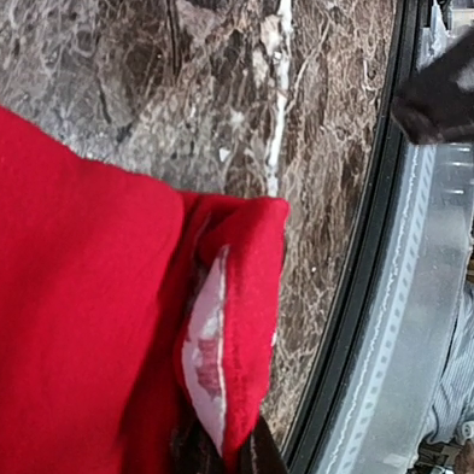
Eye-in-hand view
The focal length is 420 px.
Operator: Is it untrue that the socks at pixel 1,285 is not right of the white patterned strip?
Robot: no
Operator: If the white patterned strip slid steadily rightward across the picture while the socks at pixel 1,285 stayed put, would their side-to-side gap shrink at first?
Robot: no
